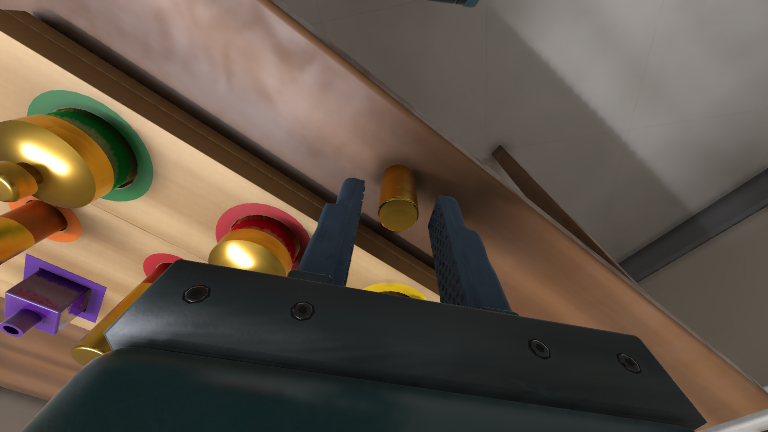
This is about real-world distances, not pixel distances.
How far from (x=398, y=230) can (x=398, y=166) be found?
1.70 inches

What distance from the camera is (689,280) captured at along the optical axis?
0.982 metres

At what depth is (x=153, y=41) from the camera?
14.4 cm

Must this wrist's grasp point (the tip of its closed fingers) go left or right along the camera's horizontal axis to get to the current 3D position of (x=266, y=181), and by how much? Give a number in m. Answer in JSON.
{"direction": "left", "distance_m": 0.073}

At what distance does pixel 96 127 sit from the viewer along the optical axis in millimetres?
134

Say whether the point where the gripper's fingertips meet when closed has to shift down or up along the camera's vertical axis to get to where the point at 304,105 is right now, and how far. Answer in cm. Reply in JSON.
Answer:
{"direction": "up", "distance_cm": 5.4}

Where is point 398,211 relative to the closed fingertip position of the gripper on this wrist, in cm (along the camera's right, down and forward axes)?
(0.0, 0.4, -1.1)

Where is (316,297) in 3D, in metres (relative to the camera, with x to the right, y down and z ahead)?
(-0.014, 0.017, 0.062)

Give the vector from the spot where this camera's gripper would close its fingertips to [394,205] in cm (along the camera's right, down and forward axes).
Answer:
(-0.2, 0.1, -1.3)

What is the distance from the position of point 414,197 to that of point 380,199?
0.017 metres

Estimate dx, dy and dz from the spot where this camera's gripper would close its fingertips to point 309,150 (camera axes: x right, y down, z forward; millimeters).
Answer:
(-51, -32, 18)

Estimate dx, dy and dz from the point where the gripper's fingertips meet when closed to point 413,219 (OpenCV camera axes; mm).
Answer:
(7, 8, -9)

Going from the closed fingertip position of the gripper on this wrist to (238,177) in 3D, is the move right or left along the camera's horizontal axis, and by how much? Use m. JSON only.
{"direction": "left", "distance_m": 0.084}

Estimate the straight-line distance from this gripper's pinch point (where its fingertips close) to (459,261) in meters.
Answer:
0.057

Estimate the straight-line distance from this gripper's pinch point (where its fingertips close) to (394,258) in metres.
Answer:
0.050

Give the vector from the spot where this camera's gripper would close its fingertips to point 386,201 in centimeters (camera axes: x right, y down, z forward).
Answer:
(-0.6, -0.1, -1.3)

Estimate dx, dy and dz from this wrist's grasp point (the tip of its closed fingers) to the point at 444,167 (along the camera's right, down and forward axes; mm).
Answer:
(29, -23, 21)

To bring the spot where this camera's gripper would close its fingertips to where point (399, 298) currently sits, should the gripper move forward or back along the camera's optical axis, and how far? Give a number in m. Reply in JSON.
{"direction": "back", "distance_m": 0.086}

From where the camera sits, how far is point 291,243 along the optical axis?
166mm

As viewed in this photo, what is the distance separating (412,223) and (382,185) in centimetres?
3.0
